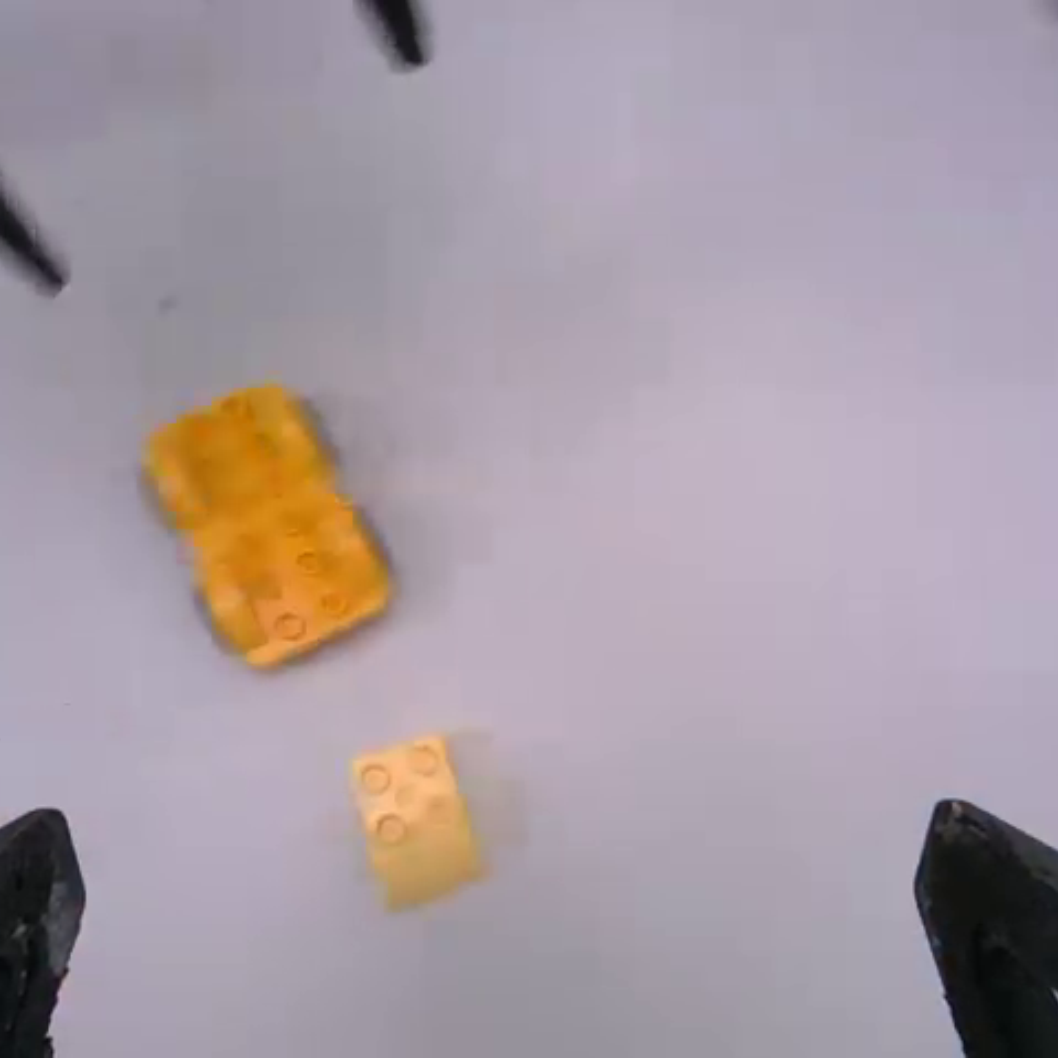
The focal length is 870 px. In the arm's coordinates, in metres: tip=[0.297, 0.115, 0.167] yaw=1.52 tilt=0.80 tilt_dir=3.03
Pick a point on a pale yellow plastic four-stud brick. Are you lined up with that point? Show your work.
Pale yellow plastic four-stud brick: pixel (422, 849)
Going straight down, the gripper lands at: (467, 851)
Gap right in the image ≈ -0.014 m
Gap up in the image ≈ 0.000 m
Image right, in the arm's axes = (cos(yaw), sin(yaw)) = (cos(1.52), sin(1.52)) = (0.051, 0.999)
Image up, in the arm's axes = (-sin(yaw), cos(yaw)) = (-0.999, 0.051)
Move = gap right × image right + gap up × image up = -0.014 × (0.051, 0.999) + 0.000 × (-0.999, 0.051) = (-0.001, -0.014) m
New position = tip + move = (0.297, 0.115) + (-0.001, -0.014) = (0.296, 0.101) m
Length of the move = √((-0.001)² + (-0.014)²) = 0.014 m
Lined up (within 0.02 m)? 0.014 < 0.02, so yes
